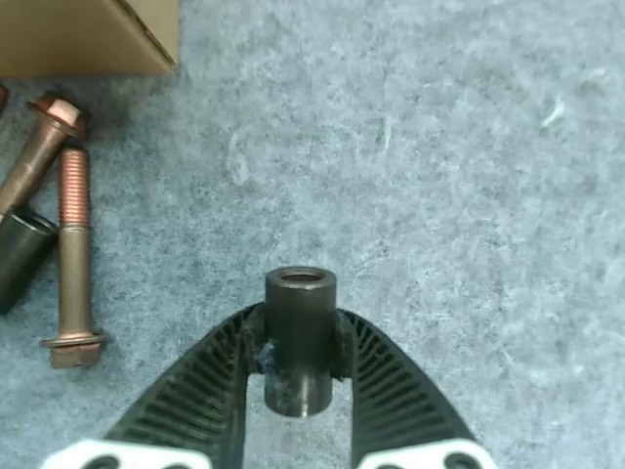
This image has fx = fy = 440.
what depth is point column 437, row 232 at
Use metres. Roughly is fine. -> 0.15 m.
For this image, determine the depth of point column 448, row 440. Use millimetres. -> 79 mm.
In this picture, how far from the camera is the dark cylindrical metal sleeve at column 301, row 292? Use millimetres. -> 109 mm.
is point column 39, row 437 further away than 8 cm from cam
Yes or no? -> Yes.
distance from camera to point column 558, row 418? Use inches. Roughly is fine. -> 6 in.
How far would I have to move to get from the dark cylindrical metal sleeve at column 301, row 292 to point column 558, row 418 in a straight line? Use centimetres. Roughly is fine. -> 10 cm.
